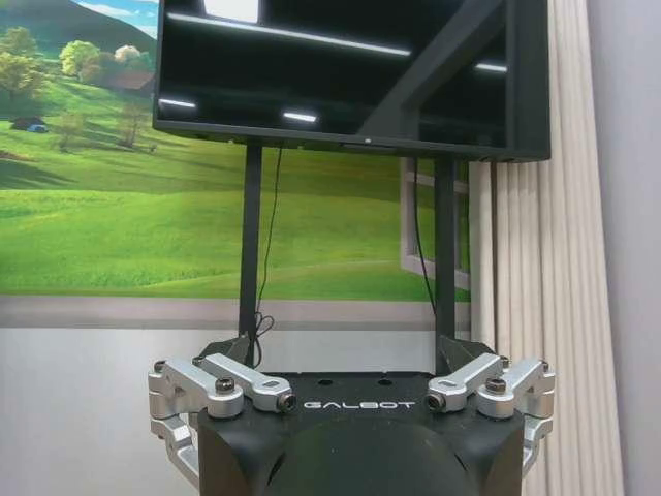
From the viewpoint of this photo, pixel x=117, y=135 is 1.113 m away.
The scene depth at pixel x=306, y=274 is 1.140 m.
The actual distance between pixel x=306, y=274 and pixel x=34, y=101 is close to 0.881 m.
Pixel x=639, y=60 lies at roughly 1.048 m from the camera.
Seen from the camera, pixel x=142, y=286 lies at a depth of 1.085 m.
Straight-line distance, pixel x=56, y=425 to pixel x=610, y=334: 1.478 m.
